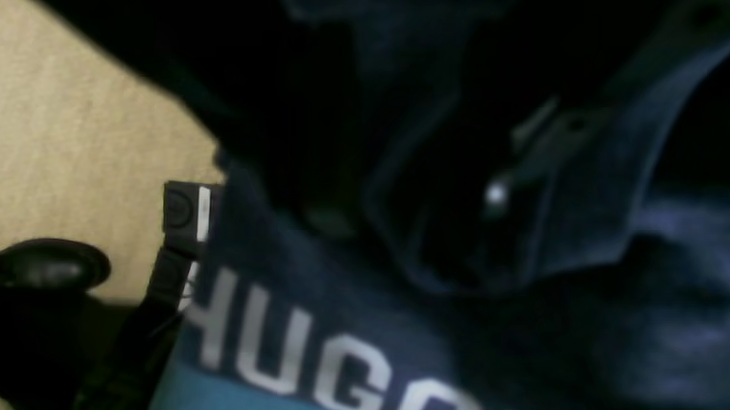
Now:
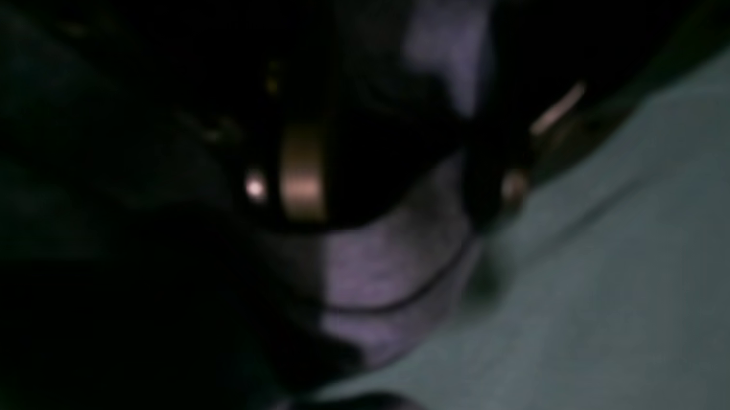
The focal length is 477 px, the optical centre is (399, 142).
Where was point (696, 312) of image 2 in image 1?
out of view
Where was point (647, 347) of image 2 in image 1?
out of view
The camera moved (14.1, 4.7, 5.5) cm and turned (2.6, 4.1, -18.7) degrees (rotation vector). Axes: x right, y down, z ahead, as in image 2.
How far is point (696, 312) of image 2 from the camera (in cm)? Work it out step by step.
Same point in image 1: out of view, so can't triangulate
Depth ≈ 14.8 cm
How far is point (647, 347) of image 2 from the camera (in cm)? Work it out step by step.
Same point in image 1: out of view, so can't triangulate
Depth ≈ 14.9 cm
